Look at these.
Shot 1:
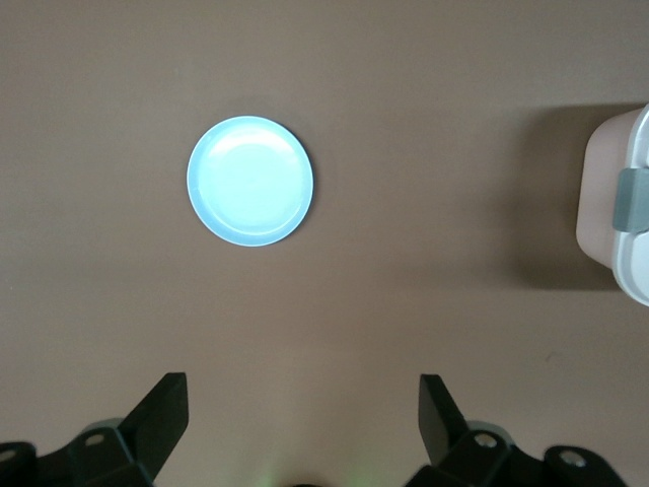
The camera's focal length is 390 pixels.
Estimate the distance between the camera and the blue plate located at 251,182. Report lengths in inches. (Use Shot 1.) about 22.8 inches
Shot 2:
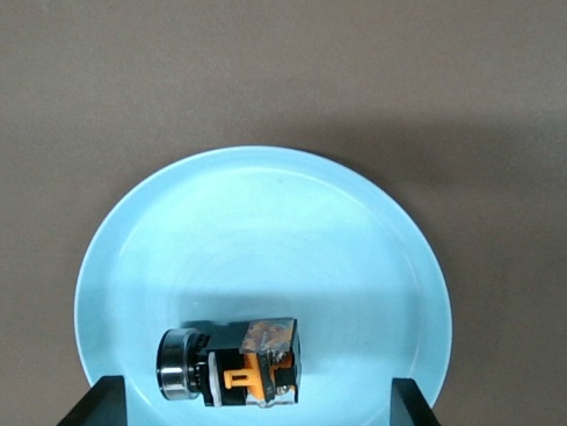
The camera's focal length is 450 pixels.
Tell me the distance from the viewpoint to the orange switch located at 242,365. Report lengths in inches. about 8.0 inches
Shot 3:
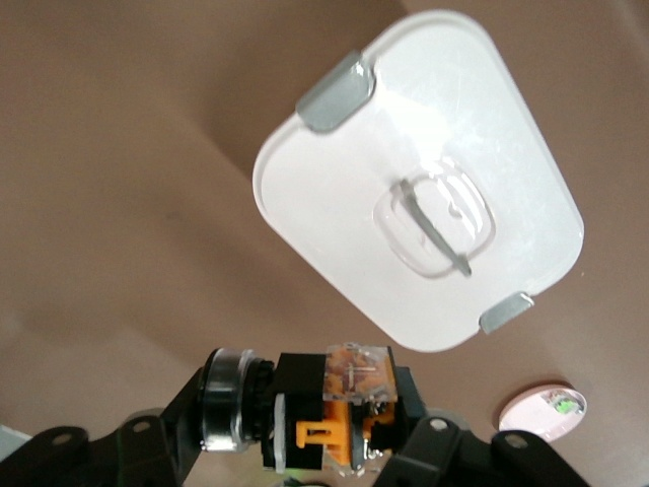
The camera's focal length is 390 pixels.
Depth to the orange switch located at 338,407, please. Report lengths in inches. about 4.9 inches
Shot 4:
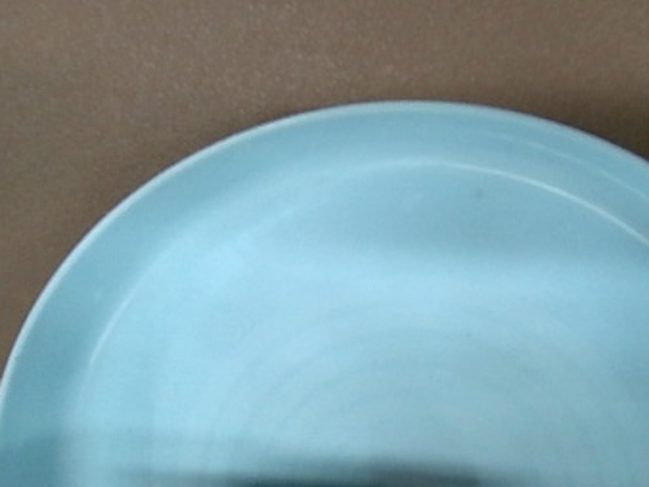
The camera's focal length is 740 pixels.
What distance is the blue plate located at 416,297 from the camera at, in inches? about 6.3 inches
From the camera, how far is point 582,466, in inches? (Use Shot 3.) about 38.0 inches
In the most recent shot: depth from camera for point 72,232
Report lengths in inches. about 6.8 inches
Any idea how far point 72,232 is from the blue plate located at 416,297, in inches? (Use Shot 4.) about 3.1 inches
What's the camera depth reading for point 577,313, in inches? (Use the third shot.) about 27.0 inches
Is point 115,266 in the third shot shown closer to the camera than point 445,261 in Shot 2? nope
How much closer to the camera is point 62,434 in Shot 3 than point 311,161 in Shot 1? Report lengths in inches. 18.3 inches
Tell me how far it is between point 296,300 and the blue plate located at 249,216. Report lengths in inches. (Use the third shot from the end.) about 1.9 inches
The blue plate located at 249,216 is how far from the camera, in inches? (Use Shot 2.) about 8.7 inches
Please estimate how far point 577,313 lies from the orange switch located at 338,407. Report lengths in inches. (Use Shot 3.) about 28.1 inches
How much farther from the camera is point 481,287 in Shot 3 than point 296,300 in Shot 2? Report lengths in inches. 7.7 inches
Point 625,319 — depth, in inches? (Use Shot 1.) about 22.8 inches
